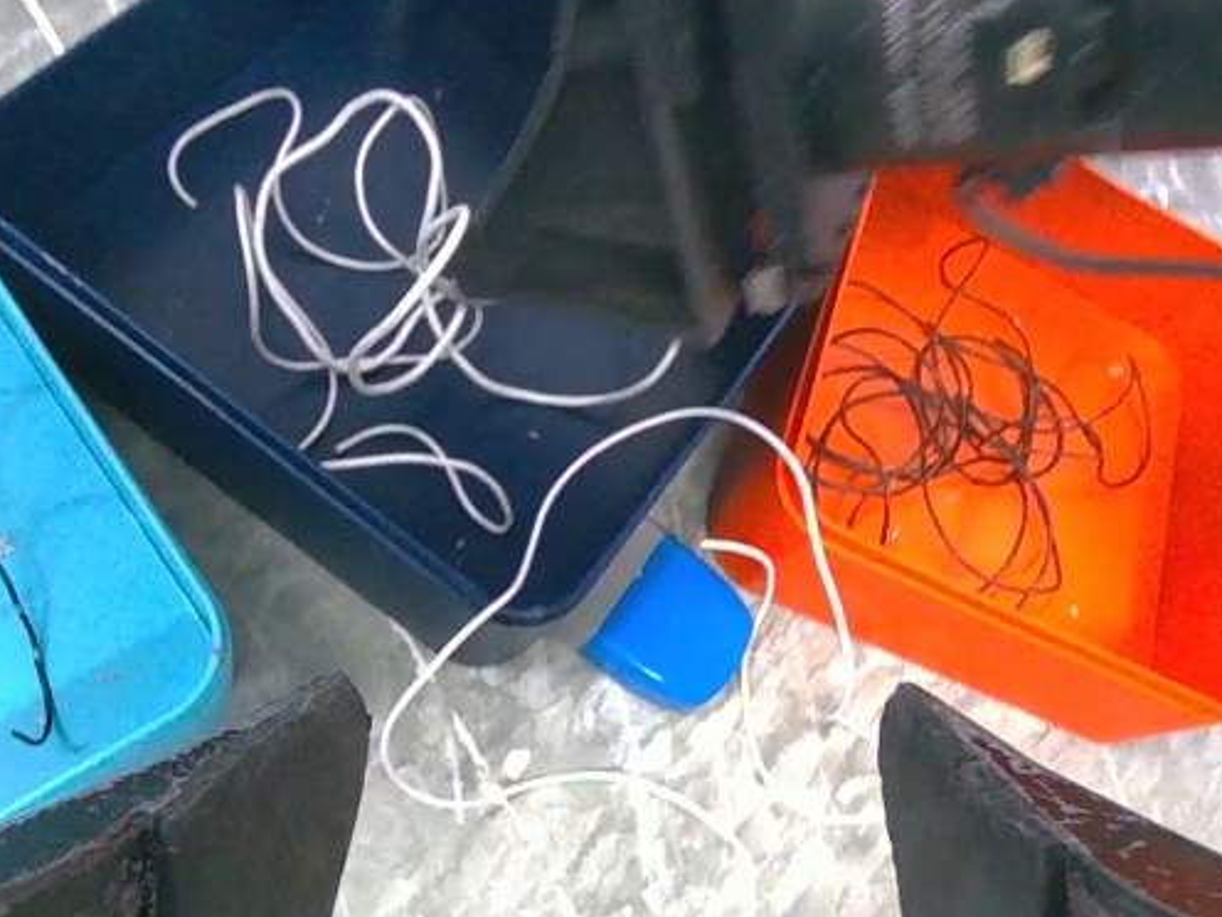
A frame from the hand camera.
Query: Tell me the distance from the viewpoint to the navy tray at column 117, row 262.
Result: around 0.304 m
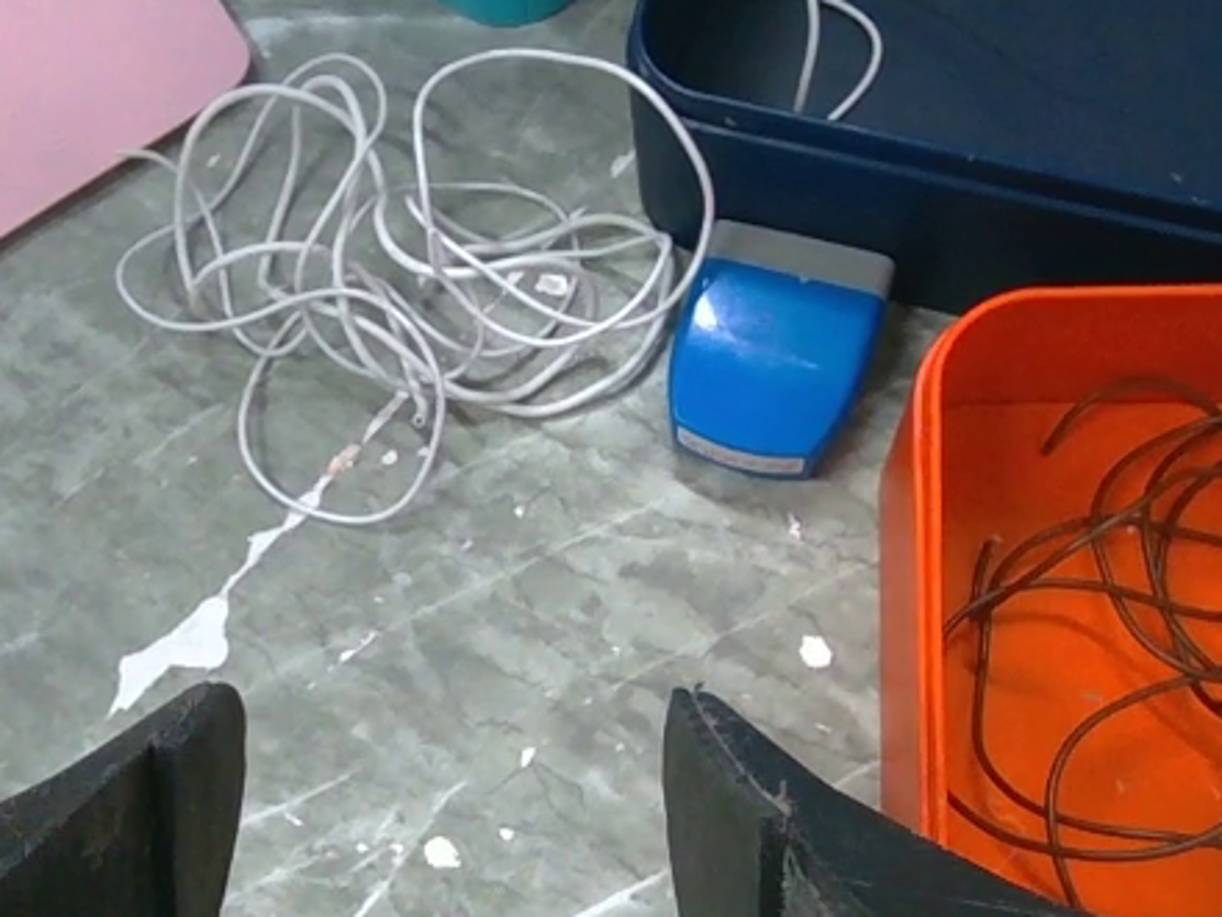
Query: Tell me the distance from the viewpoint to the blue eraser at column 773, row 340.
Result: around 0.267 m
